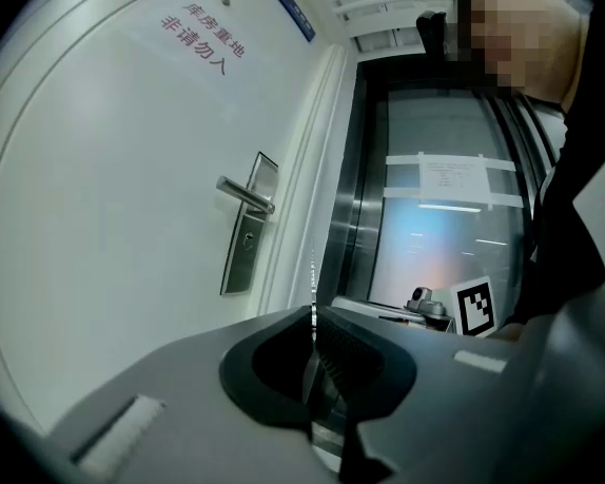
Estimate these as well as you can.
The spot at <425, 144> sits 58.7 cm from the camera.
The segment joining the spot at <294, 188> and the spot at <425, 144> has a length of 74.7 cm.
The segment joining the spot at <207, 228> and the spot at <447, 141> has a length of 105.1 cm.
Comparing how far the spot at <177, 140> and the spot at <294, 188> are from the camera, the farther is the spot at <294, 188>.
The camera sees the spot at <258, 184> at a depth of 34.8 cm.
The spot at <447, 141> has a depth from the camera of 52.7 cm.
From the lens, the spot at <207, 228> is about 27.2 cm away.
